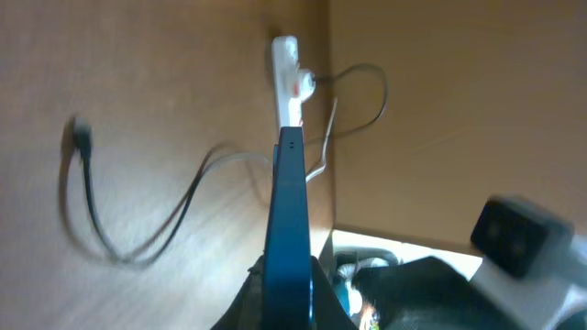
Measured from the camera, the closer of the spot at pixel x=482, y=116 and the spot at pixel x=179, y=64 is the spot at pixel x=179, y=64.
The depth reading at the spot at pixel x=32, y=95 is 7.6 in.
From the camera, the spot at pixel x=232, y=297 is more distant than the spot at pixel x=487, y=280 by 9.5 in.
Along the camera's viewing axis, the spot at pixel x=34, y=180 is 7.7 in out.
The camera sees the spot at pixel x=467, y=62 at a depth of 28.8 in.
